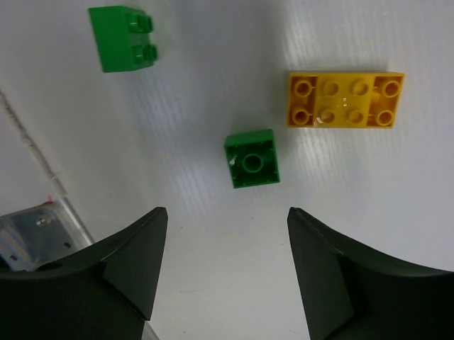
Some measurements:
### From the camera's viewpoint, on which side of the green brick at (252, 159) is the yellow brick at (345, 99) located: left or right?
right

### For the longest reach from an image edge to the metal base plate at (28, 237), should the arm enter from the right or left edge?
right

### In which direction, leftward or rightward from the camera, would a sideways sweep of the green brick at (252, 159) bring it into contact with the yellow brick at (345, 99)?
rightward

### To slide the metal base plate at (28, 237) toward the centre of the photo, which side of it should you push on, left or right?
left

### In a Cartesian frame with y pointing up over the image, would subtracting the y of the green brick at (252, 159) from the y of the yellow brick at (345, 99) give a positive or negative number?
positive

